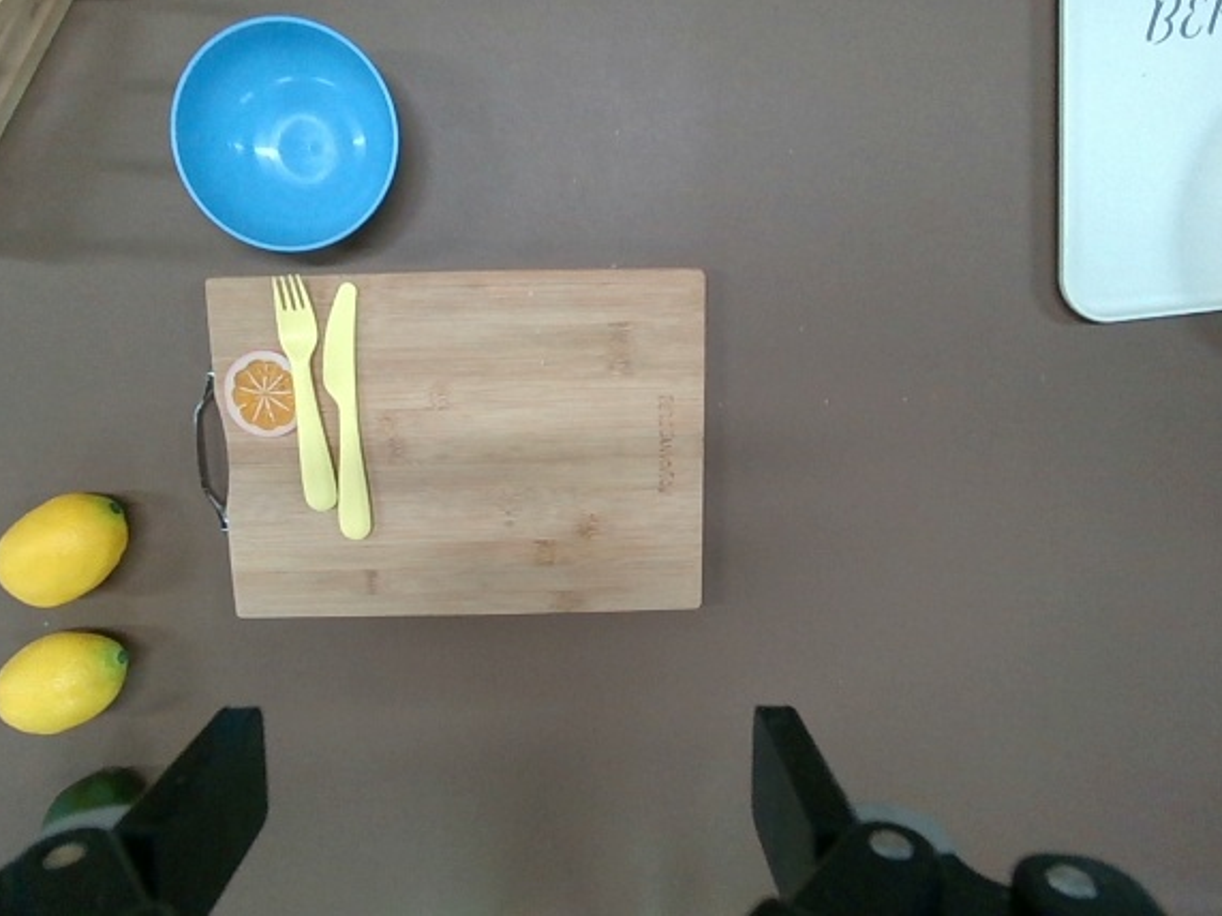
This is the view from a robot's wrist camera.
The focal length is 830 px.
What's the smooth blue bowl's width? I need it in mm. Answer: roughly 131 millimeters
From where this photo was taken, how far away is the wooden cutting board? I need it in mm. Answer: roughly 556 millimeters
